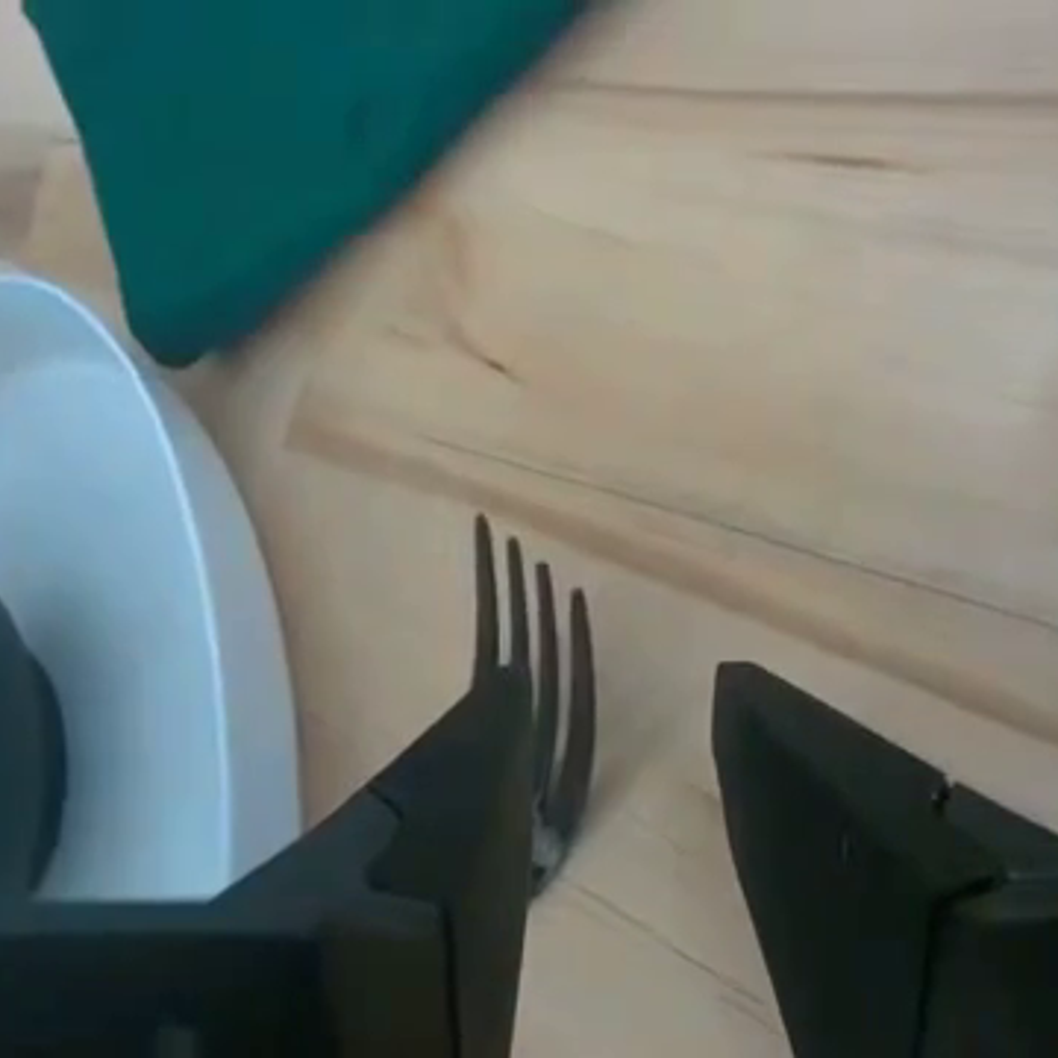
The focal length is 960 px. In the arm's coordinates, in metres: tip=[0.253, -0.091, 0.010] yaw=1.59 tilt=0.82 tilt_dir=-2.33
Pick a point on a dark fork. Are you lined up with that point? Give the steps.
Dark fork: at (562, 718)
Spot straight below the gripper: (729, 697)
Gap right in the picture ≈ -0.026 m
Gap up in the picture ≈ -0.003 m
Picture right, in the arm's axes = (cos(yaw), sin(yaw)) = (cos(1.59), sin(1.59)) = (-0.019, 1.000)
Picture up, in the arm's axes = (-sin(yaw), cos(yaw)) = (-1.000, -0.019)
Move = gap right · picture right + gap up · picture up = -0.026 · (-0.019, 1.000) + (-0.003) · (-1.000, -0.019) = (0.003, -0.026) m
Target = tip + move = (0.253, -0.091) + (0.003, -0.026) = (0.256, -0.117) m
Length of the move = √(0.003² + (-0.026)²) = 0.026 m
Lined up (within 0.02 m)? 0.026 ≥ 0.02, so no
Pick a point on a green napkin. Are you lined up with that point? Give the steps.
Green napkin: at (274, 113)
Spot straight below the gripper: (729, 697)
Gap right in the picture ≈ -0.085 m
Gap up in the picture ≈ 0.114 m
Picture right, in the arm's axes = (cos(yaw), sin(yaw)) = (cos(1.59), sin(1.59)) = (-0.019, 1.000)
Picture up, in the arm's axes = (-sin(yaw), cos(yaw)) = (-1.000, -0.019)
Move = gap right · picture right + gap up · picture up = -0.085 · (-0.019, 1.000) + 0.114 · (-1.000, -0.019) = (-0.112, -0.087) m
Target = tip + move = (0.253, -0.091) + (-0.112, -0.087) = (0.141, -0.178) m
Length of the move = √((-0.112)² + (-0.087)²) = 0.142 m
Lined up (within 0.02 m)? 0.142 ≥ 0.02, so no
